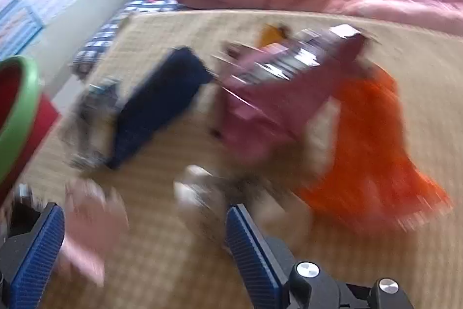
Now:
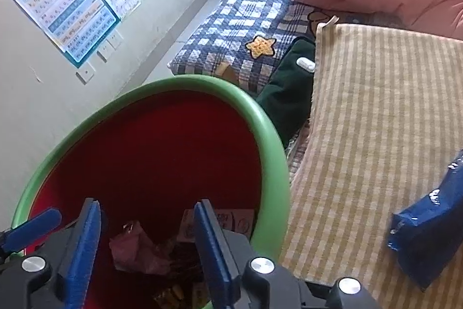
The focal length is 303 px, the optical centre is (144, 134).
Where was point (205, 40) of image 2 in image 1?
[101, 42]
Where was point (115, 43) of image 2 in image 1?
[38, 48]
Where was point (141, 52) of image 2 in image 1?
[63, 57]
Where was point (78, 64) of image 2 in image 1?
hidden
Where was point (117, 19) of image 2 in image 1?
[41, 26]
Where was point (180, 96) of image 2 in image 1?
[11, 69]
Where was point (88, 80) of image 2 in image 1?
hidden
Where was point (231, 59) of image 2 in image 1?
hidden
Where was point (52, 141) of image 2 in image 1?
out of view
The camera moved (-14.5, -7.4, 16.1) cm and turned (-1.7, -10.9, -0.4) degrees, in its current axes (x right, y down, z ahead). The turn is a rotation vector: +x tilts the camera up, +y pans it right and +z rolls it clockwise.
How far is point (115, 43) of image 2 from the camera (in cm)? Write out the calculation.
Same point in image 1: (38, 48)
Lens distortion: too large to triangulate
Depth ≈ 164.2 cm
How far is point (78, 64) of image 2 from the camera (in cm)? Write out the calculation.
Same point in image 1: hidden, so can't triangulate
Depth ≈ 152.3 cm
